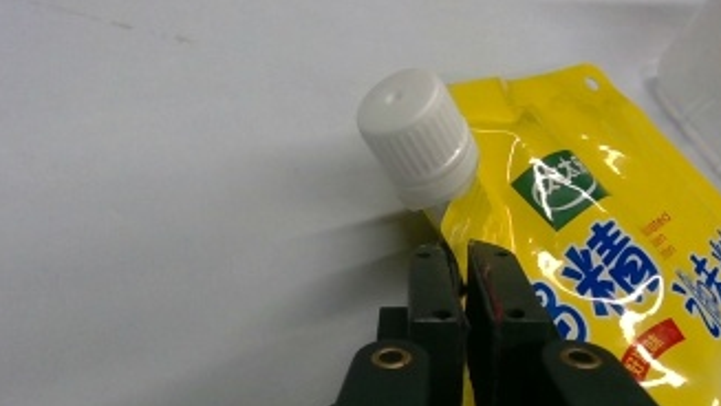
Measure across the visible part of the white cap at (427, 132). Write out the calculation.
Physical size ~ 1.9 cm
Edge pixels: (379, 164), (460, 111)
Apparent size = sqrt((460 - 379)**2 + (164 - 111)**2) = 97 px
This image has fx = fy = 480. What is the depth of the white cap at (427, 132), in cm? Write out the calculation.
Distance = focal length * physical size / apparent size = 480 * 1.9 / 97 = 9.4 cm
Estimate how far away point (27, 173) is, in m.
0.099
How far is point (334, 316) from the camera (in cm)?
11.1
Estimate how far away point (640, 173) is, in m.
0.160
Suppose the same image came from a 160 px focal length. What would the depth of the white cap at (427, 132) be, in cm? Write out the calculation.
Distance = focal length * physical size / apparent size = 160 * 1.9 / 97 = 3.1 cm
